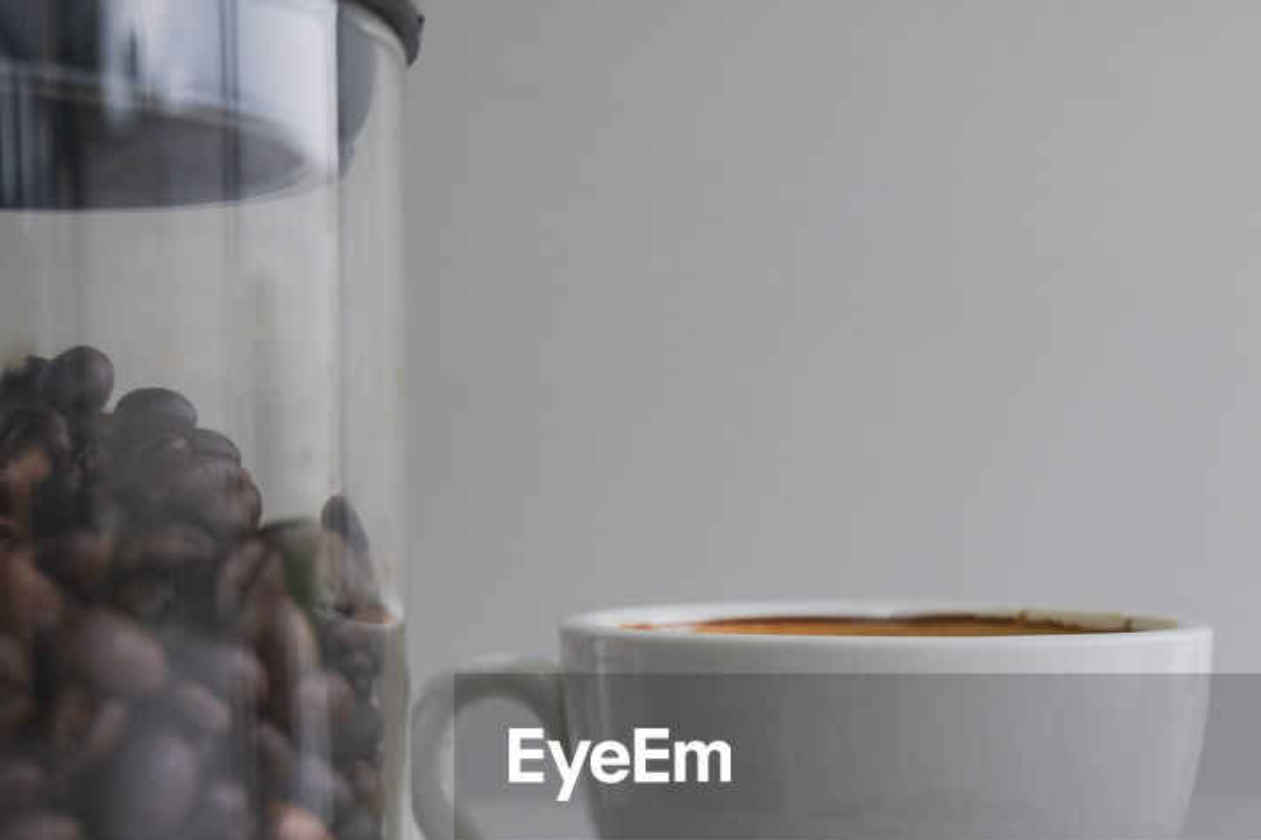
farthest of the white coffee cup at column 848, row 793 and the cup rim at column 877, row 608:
The cup rim.
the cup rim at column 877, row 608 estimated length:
4 in.
